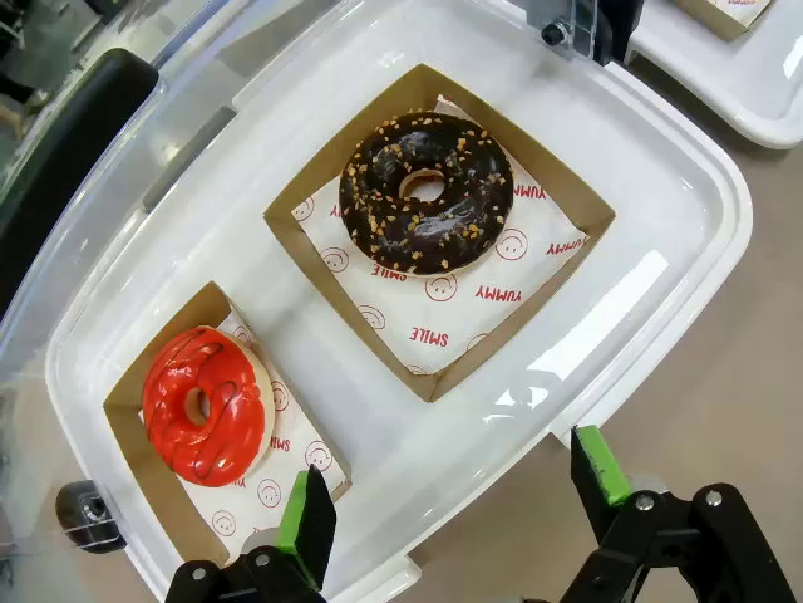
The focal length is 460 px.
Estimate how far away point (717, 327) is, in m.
0.235
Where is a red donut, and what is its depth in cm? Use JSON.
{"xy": [213, 451], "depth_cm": 22.6}
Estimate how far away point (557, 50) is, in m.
0.240
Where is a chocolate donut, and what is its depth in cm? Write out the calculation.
Pixel: (405, 233)
Endpoints: (340, 192), (512, 192)
Apparent size = 512 − 340 = 172 px
Physical size ≈ 9.2 cm
Distance from the camera = focal length × physical size ÷ apparent size = 460 × 9.2 ÷ 172 = 24.6 cm
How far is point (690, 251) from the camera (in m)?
0.223
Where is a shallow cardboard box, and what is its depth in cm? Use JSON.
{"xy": [180, 518], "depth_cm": 23.3}
